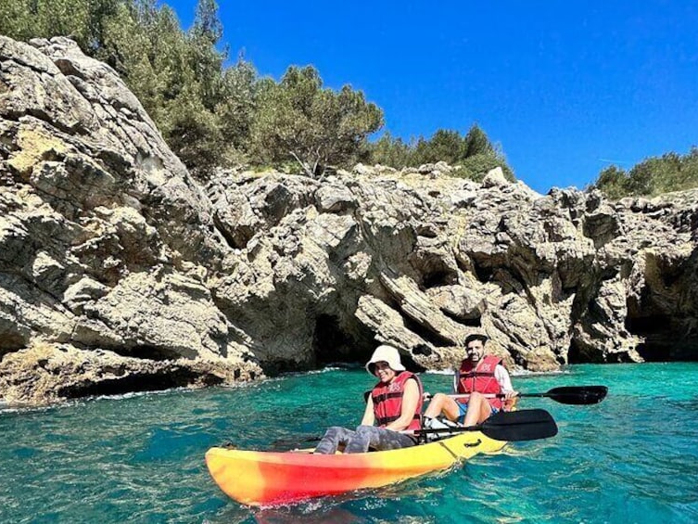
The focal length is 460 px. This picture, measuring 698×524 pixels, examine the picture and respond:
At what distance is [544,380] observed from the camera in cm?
1580

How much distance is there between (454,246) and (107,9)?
21950mm

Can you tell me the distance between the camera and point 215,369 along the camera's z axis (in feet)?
45.9

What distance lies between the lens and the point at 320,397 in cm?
1255

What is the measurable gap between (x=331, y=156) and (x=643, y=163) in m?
29.1

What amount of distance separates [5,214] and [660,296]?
95.0 feet

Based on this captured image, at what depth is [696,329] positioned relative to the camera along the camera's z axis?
2464 cm

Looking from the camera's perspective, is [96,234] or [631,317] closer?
[96,234]

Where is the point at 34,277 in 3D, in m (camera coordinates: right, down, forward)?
(-7.46, 0.37, 10.89)

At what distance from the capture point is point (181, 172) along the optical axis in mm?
14820

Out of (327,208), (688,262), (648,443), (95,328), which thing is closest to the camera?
(648,443)

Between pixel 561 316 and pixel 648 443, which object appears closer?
pixel 648 443

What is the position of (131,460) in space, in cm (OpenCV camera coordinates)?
(-301, 274, 636)

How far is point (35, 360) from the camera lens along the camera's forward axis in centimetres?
1076

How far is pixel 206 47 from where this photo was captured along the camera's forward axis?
85.1 feet

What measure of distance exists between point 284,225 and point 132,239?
526 cm

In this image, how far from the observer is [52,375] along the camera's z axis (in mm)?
10893

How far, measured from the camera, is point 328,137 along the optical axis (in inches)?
1085

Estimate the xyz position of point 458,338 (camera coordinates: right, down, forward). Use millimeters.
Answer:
(4528, 3185, 19234)

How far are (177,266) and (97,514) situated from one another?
10.3 metres

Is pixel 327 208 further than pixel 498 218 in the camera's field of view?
No

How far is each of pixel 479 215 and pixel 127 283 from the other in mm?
15617

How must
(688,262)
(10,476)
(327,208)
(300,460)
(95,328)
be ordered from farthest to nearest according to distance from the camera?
(688,262) > (327,208) > (95,328) > (10,476) > (300,460)
